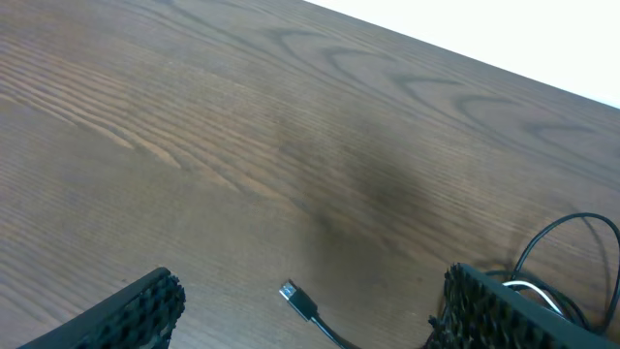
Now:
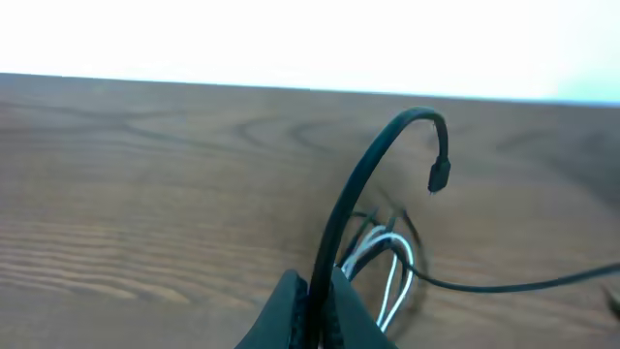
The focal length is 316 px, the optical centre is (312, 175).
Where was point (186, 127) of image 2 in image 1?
[225, 18]
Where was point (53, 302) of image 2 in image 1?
[58, 129]
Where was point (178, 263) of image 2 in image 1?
[180, 132]
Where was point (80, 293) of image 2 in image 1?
[84, 129]
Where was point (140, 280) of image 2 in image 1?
[141, 135]
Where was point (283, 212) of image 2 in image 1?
[293, 119]
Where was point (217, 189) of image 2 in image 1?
[237, 80]
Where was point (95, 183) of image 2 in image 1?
[124, 42]
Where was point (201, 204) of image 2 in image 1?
[217, 88]
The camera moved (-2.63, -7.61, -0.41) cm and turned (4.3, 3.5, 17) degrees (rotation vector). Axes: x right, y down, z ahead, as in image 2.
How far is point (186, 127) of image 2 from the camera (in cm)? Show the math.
Match in image 1: (225, 18)
Lens distortion: small
Without the rotation = (225, 18) rotated by (-4.3, -3.5, -17) degrees = (168, 77)
Disparity in y = 77 − 127 = -50 px
Pixels from centre = 77 − 175 = -98 px
Depth = (focal length × move down − pixels from centre × move ahead) / disparity = (316 × (-7.61) − (-98) × (-0.41)) / (-50) = (-2404.76 − 40.18) / (-50) = -2444.94 / (-50) = 48.9 cm
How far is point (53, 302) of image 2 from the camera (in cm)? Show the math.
Match in image 1: (58, 129)
Lens distortion: small
Without the rotation = (58, 129) rotated by (-4.3, -3.5, -17) degrees = (26, 234)
Disparity in y = 234 − 302 = -68 px
Pixels from centre = 234 − 175 = 59 px
Depth = (focal length × move down − pixels from centre × move ahead) / disparity = (316 × (-7.61) − 59 × (-0.41)) / (-68) = (-2404.76 − (-24.19)) / (-68) = -2380.57 / (-68) = 35.0 cm
